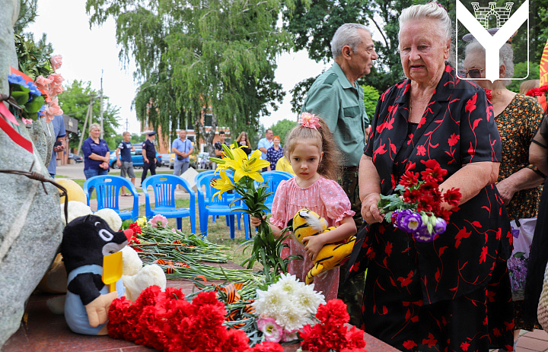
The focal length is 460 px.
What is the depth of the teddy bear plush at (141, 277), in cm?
189.2
